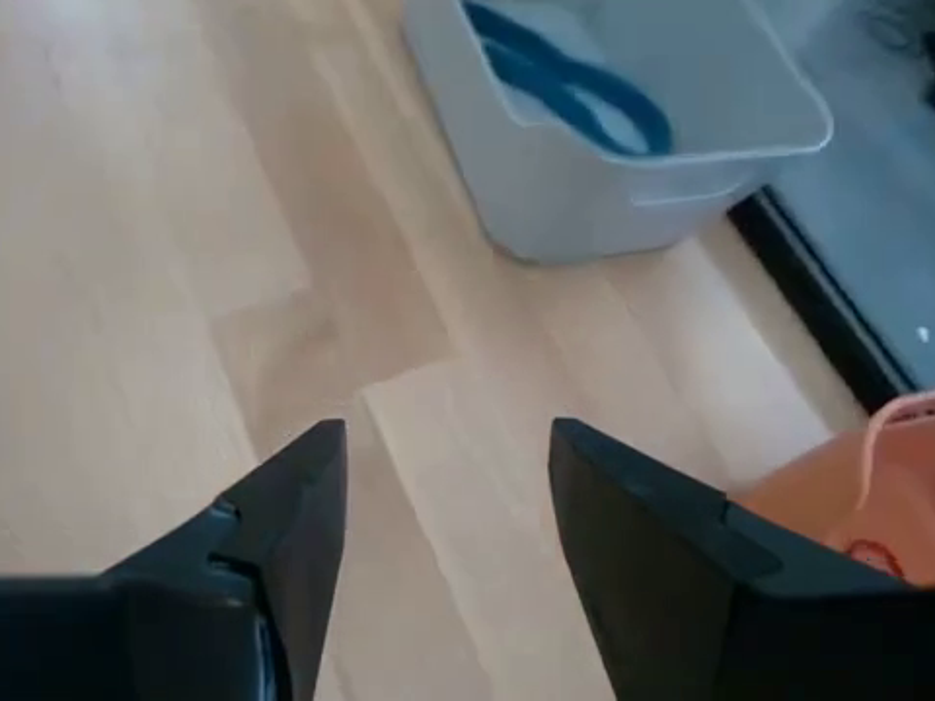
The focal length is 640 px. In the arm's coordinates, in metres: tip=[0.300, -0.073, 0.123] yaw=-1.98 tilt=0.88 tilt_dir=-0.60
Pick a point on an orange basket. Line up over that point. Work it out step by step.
Orange basket: at (893, 495)
Going straight down, the gripper lands at: (329, 575)
Error right in the image ≈ 0.263 m
Error up in the image ≈ 0.043 m
Image right, in the arm's axes = (cos(yaw), sin(yaw)) = (cos(-1.98), sin(-1.98)) = (-0.398, -0.917)
Image up, in the arm's axes = (-sin(yaw), cos(yaw)) = (0.917, -0.398)
Move = error right × image right + error up × image up = 0.263 × (-0.398, -0.917) + 0.043 × (0.917, -0.398) = (-0.065, -0.258) m
Goal = tip + move = (0.300, -0.073) + (-0.065, -0.258) = (0.235, -0.331) m
Length of the move = √((-0.065)² + (-0.258)²) = 0.266 m
Lined up to begin with (within 0.02 m)? 0.266 ≥ 0.02, so no
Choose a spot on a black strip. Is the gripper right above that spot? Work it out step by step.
Black strip: at (879, 380)
Going straight down, the gripper lands at: (329, 575)
Error right in the image ≈ 0.268 m
Error up in the image ≈ 0.098 m
Image right, in the arm's axes = (cos(yaw), sin(yaw)) = (cos(-1.98), sin(-1.98)) = (-0.398, -0.917)
Image up, in the arm's axes = (-sin(yaw), cos(yaw)) = (0.917, -0.398)
Move = error right × image right + error up × image up = 0.268 × (-0.398, -0.917) + 0.098 × (0.917, -0.398) = (-0.017, -0.285) m
Goal = tip + move = (0.300, -0.073) + (-0.017, -0.285) = (0.283, -0.358) m
Length of the move = √((-0.017)² + (-0.285)²) = 0.286 m
Lined up (within 0.02 m)? 0.286 ≥ 0.02, so no
